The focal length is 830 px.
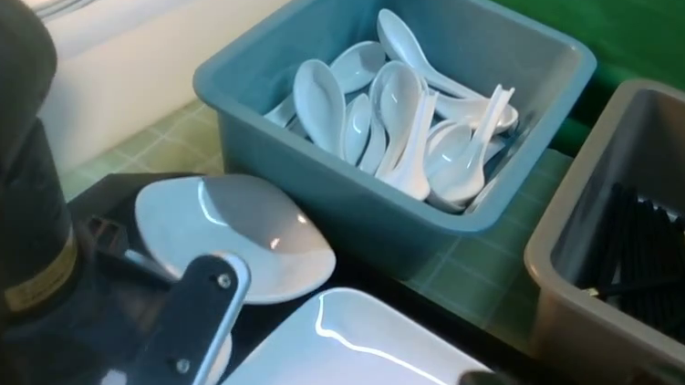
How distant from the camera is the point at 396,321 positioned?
1.712 ft

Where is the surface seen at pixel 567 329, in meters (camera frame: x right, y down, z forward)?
(0.132, 0.081, 0.500)

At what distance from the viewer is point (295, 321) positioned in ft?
1.662

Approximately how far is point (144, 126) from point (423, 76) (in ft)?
0.793

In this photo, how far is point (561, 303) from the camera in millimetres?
487

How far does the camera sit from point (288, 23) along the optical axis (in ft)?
2.054

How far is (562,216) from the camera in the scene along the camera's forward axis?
0.535 m

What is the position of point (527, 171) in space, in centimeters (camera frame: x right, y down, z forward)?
(12.0, -1.3, 55.4)

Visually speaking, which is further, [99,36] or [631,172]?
[631,172]

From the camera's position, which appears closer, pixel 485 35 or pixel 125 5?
pixel 125 5

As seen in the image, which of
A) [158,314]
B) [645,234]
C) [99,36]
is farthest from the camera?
[645,234]

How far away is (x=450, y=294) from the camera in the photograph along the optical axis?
1.891 feet

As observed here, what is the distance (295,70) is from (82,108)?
18.3cm

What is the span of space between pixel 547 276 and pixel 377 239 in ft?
0.387

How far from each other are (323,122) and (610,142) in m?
0.208

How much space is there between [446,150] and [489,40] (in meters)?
0.114

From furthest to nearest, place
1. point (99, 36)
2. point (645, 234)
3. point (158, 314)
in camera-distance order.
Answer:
point (645, 234)
point (99, 36)
point (158, 314)

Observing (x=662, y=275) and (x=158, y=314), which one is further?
(x=662, y=275)

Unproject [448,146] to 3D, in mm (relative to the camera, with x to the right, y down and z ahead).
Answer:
(81, -35, 649)

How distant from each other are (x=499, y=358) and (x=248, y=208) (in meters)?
0.192

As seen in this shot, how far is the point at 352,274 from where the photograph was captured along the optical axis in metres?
0.566

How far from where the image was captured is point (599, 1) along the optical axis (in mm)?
656

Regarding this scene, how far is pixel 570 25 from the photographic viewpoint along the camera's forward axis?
0.677 meters
